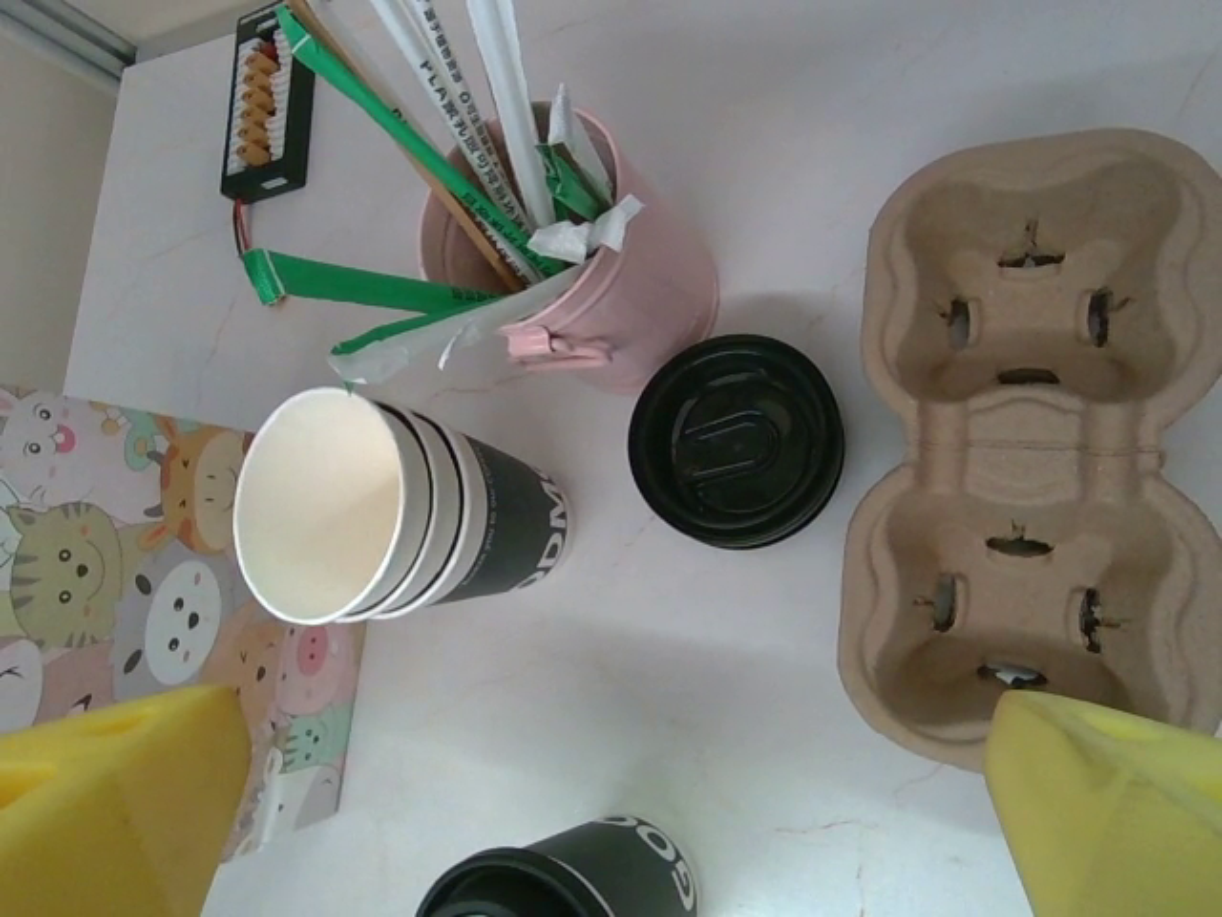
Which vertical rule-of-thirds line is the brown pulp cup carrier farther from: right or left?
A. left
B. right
A. left
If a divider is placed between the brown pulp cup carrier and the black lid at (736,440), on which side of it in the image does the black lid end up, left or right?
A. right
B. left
B. left
